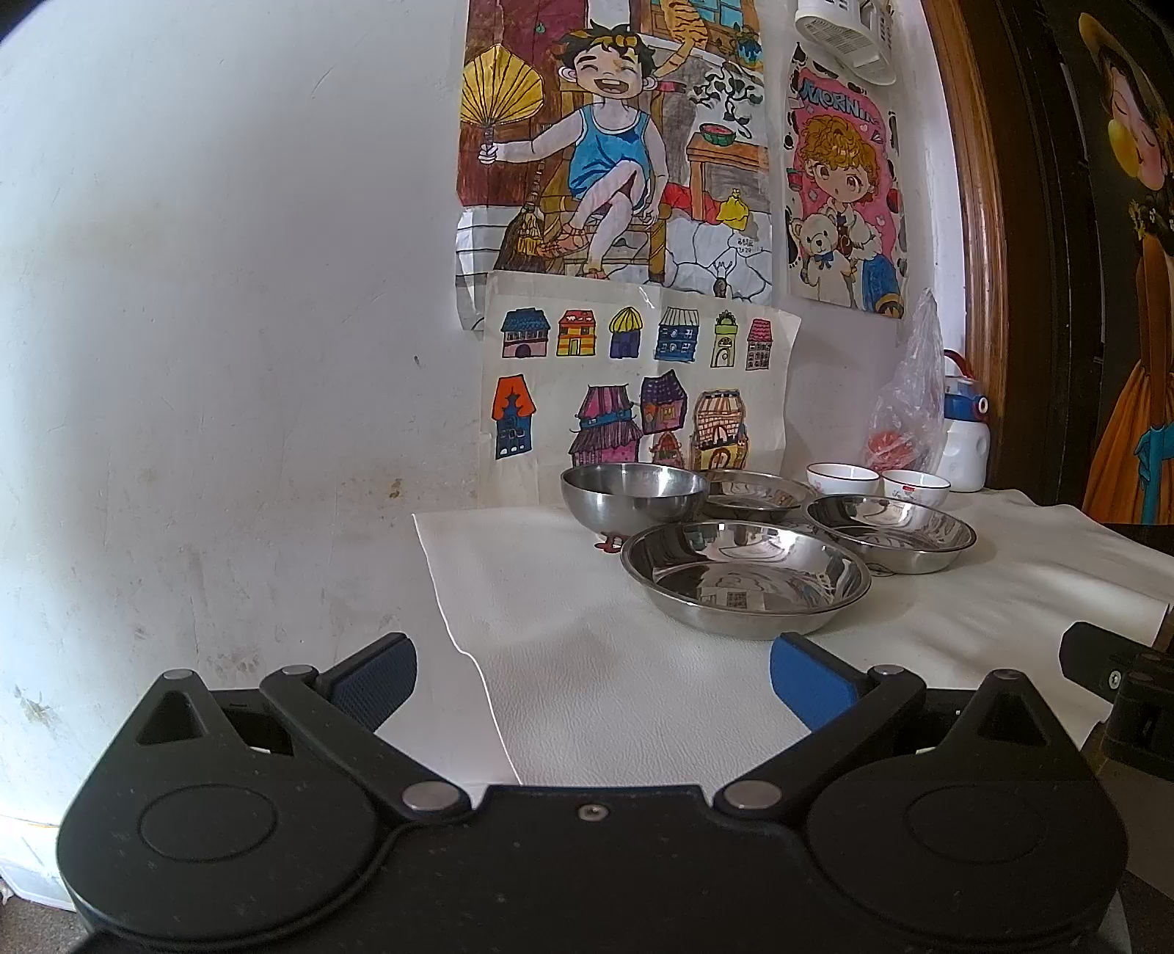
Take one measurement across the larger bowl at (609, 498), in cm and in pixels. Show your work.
True size ~ 11.1 cm
Edges: (563, 499), (704, 499)
Size in pixels = 704 - 563 = 141 px
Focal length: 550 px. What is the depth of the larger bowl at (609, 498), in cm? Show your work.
Distance from the camera = focal length * true size / size in pixels = 550 * 11.1 / 141 = 43.3 cm
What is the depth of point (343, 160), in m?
0.396
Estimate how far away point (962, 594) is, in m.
0.347
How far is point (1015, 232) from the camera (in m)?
0.578
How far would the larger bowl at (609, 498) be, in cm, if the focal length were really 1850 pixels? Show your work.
Distance from the camera = focal length * true size / size in pixels = 1850 * 11.1 / 141 = 145.6 cm
